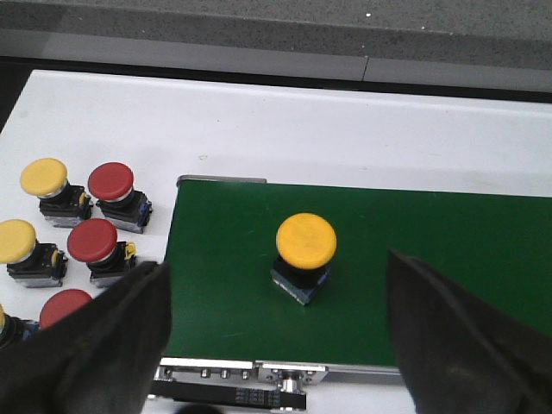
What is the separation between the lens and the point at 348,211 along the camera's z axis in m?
0.360

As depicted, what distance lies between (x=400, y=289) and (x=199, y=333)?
0.756 feet

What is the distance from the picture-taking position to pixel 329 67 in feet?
1.652

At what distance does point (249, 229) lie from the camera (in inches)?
13.77

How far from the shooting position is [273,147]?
1.567ft

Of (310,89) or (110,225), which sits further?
(310,89)

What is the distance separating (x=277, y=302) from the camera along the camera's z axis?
0.319 m

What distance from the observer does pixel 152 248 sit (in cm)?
40.9

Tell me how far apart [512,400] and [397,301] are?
1.78 inches

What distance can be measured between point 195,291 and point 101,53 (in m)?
0.343

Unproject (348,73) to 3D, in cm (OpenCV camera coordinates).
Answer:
(8.6, -13.8, 51.1)

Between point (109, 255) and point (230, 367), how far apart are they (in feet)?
0.434

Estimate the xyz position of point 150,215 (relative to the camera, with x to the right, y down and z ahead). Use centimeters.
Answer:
(-12.8, 2.8, 42.8)

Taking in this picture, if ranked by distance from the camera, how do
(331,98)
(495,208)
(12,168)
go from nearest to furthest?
1. (495,208)
2. (12,168)
3. (331,98)

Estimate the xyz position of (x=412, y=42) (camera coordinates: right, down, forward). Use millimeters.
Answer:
(145, -155, 453)

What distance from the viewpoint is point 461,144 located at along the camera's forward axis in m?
0.486

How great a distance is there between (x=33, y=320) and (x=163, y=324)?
312 millimetres

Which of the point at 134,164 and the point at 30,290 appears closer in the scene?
the point at 30,290

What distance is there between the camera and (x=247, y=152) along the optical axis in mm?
473

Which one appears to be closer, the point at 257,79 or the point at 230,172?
the point at 230,172

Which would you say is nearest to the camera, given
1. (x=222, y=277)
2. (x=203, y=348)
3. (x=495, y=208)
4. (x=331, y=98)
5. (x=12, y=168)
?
(x=203, y=348)

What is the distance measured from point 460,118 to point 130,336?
0.501m

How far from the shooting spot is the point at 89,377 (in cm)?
7.0
